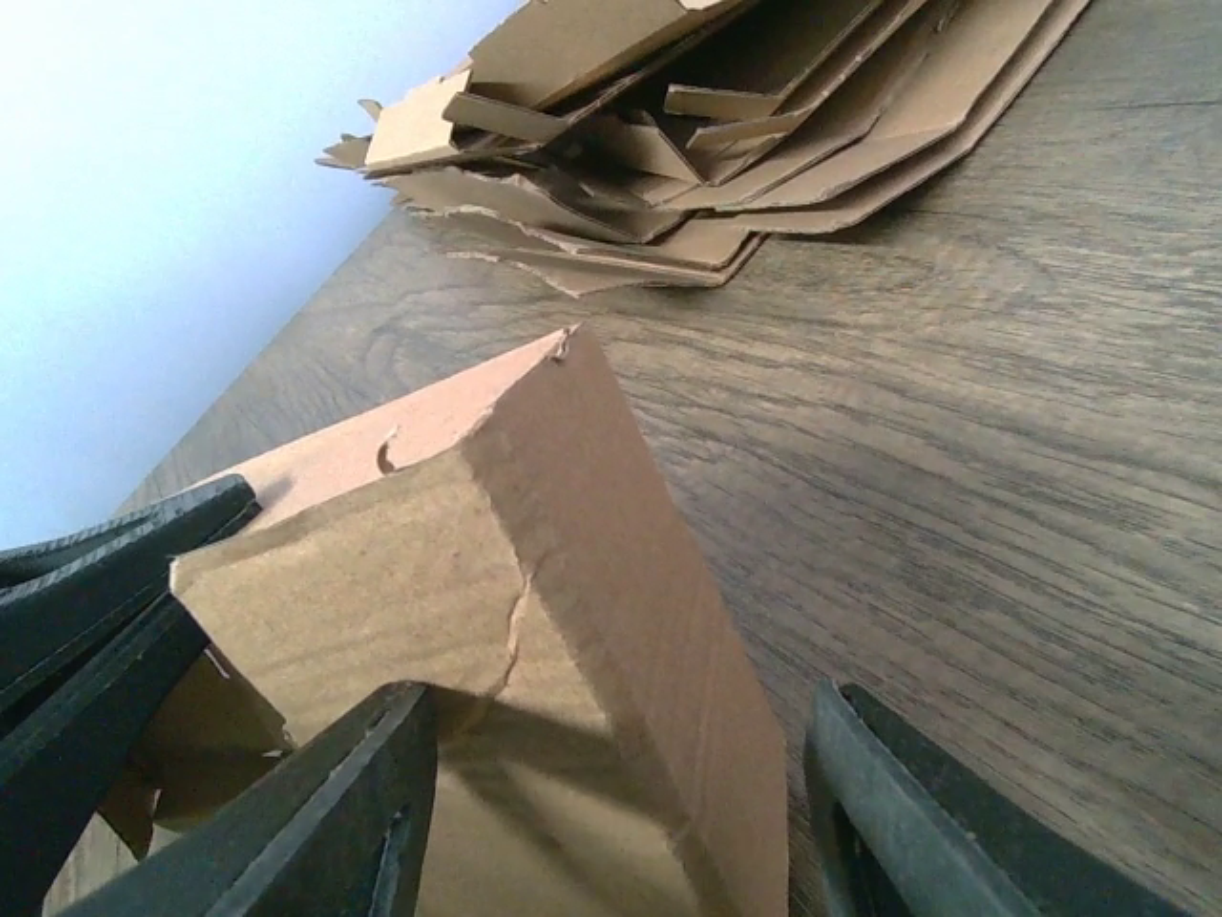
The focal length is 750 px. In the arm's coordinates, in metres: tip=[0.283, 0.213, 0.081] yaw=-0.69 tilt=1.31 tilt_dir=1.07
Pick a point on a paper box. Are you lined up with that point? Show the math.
Paper box: at (499, 554)
Where the gripper would land if it went straight down: (619, 727)
Error right in the picture ≈ 0.005 m (measured parallel to the ground, though from here the point appears left of the landing spot)
Error up in the picture ≈ 0.004 m
Picture right, in the arm's axes = (cos(yaw), sin(yaw)) = (cos(-0.69), sin(-0.69)) = (0.771, -0.637)
Picture up, in the arm's axes = (-sin(yaw), cos(yaw)) = (0.637, 0.771)
Move = error right × picture right + error up × picture up = 0.005 × (0.771, -0.637) + 0.004 × (0.637, 0.771) = (0.006, 0.000) m
Target = tip + move = (0.283, 0.213) + (0.006, 0.000) = (0.289, 0.213) m
Length of the move = √(0.006² + 0.000²) = 0.006 m
Lined up (within 0.02 m)? 0.006 < 0.02, so yes
